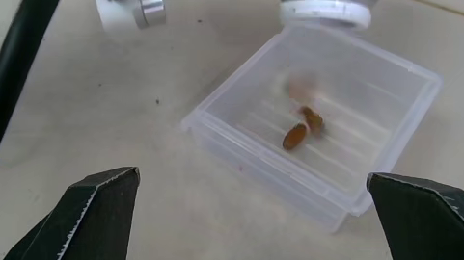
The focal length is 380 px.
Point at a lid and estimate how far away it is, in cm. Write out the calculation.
Position in the image: (327, 12)
Edge pixels: (279, 10), (371, 16)
Size in pixels = √((371 - 279)² + (16 - 10)²) = 92 px
True size ≈ 4.1 cm
Distance from the camera = focal length × true size / size in pixels = 380 × 4.1 / 92 = 16.9 cm
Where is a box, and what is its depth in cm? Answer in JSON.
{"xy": [372, 96], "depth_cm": 23.8}
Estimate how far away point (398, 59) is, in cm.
22.0
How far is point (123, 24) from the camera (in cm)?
14.6
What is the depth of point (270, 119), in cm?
22.9
